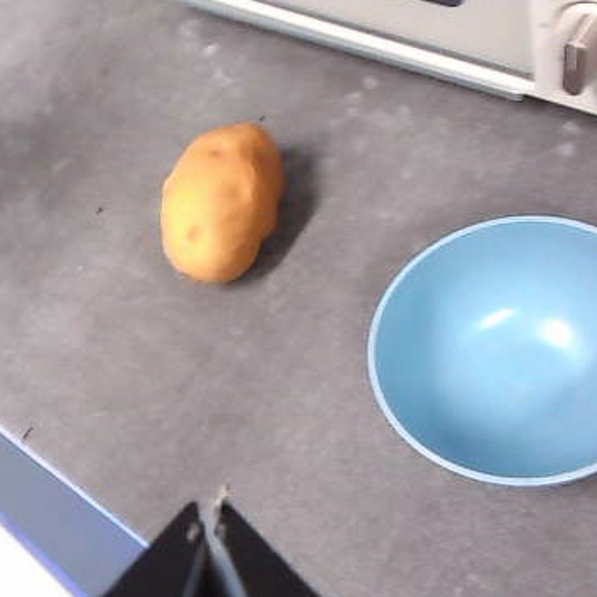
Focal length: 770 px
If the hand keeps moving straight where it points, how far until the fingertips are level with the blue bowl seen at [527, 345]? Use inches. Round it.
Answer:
9
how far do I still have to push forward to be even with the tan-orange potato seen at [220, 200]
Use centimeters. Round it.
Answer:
31
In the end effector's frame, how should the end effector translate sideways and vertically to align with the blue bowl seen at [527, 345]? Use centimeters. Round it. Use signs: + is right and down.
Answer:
15, 5
